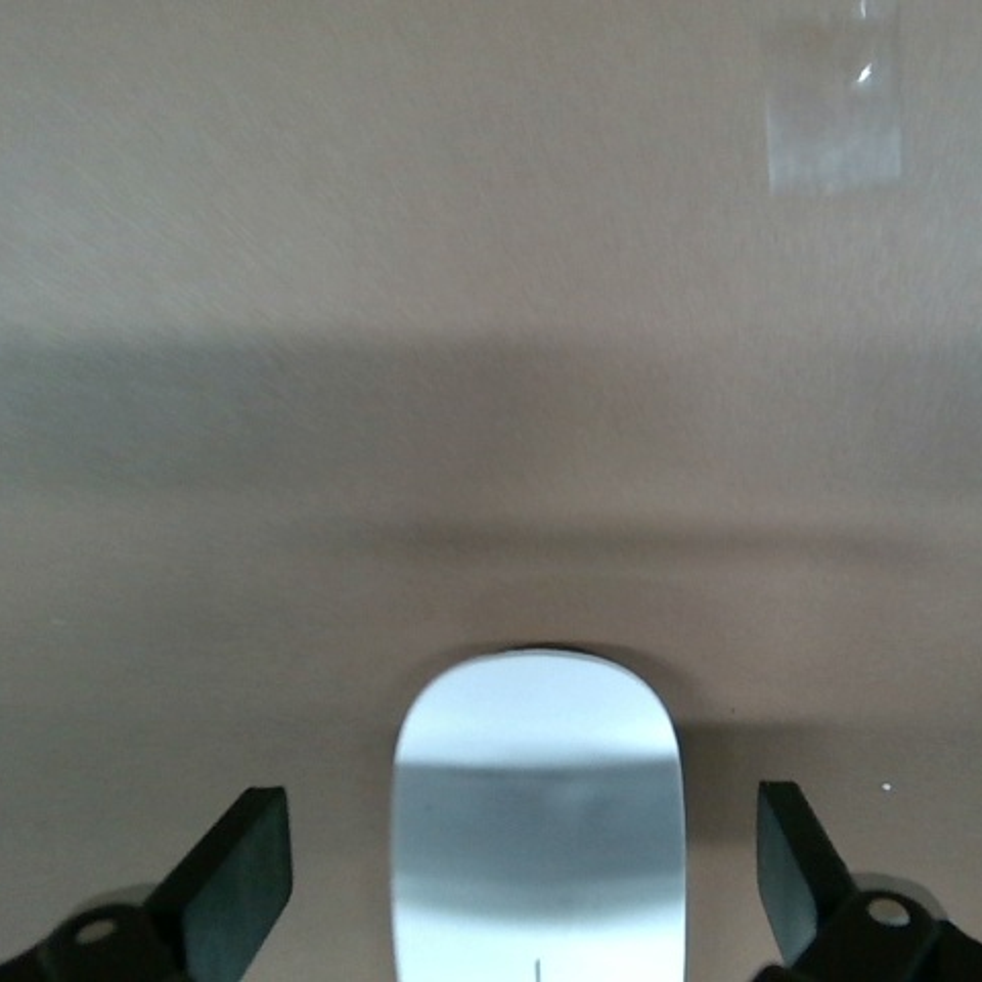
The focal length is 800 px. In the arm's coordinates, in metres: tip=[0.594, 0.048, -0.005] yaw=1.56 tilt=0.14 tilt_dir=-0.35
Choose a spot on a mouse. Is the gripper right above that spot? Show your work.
Mouse: at (537, 839)
Spot straight below the gripper: (527, 799)
Error right in the picture ≈ 0.003 m
Error up in the picture ≈ -0.005 m
Picture right, in the arm's axes = (cos(yaw), sin(yaw)) = (cos(1.56), sin(1.56)) = (0.011, 1.000)
Picture up, in the arm's axes = (-sin(yaw), cos(yaw)) = (-1.000, 0.011)
Move = error right * picture right + error up * picture up = 0.003 * (0.011, 1.000) + (-0.005) * (-1.000, 0.011) = (0.005, 0.003) m
New position = tip + move = (0.594, 0.048) + (0.005, 0.003) = (0.599, 0.051) m
Length of the move = sqrt(0.005^2 + 0.003^2) = 0.006 m
Lined up (within 0.02 m)? 0.006 < 0.02, so yes
